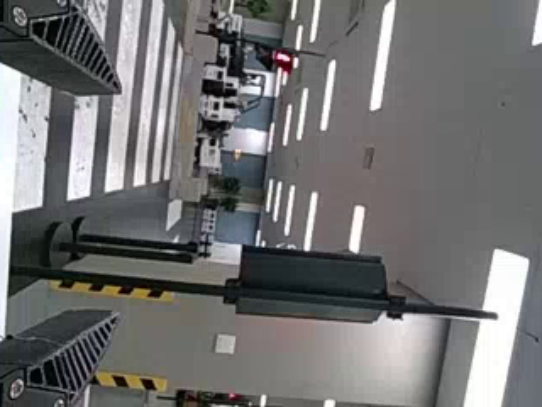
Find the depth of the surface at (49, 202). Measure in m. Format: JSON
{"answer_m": 2.08}

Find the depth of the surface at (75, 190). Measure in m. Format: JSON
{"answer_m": 2.41}

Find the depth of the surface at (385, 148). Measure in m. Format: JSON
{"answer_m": 3.96}

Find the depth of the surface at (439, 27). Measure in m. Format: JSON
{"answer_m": 3.15}

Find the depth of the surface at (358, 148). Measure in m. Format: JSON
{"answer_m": 4.81}

